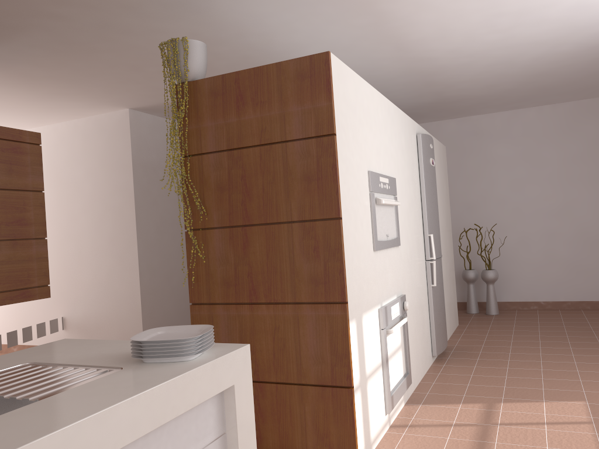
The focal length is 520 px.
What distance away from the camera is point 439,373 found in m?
3.95

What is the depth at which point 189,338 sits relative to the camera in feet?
4.83

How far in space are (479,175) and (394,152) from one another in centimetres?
354

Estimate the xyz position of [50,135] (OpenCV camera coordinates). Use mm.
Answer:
(-2694, -959, 5615)

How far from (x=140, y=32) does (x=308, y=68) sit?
1.42 metres

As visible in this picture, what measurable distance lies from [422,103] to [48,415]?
17.7ft

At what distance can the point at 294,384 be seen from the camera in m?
2.58

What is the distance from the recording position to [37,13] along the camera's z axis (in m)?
2.97

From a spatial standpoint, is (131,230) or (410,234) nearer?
(410,234)

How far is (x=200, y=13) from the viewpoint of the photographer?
3113 millimetres

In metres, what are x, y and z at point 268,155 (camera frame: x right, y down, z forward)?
(-0.15, -0.35, 2.61)

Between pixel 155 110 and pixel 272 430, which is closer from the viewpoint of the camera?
pixel 272 430

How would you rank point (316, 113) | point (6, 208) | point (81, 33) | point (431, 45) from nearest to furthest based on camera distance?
point (316, 113) → point (81, 33) → point (6, 208) → point (431, 45)

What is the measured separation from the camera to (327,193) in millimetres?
2480

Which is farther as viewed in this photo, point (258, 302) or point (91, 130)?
point (91, 130)

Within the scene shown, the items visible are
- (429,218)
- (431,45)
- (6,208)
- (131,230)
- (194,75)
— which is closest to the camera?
(194,75)

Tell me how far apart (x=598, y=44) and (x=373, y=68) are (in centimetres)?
181

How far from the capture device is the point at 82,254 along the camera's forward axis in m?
5.45

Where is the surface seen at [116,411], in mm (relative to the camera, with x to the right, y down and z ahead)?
(-400, 409, 1132)

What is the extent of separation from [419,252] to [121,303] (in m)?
3.03

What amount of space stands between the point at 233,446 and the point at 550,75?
4803 millimetres

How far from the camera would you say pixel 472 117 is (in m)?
6.69

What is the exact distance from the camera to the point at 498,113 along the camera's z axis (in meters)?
6.56
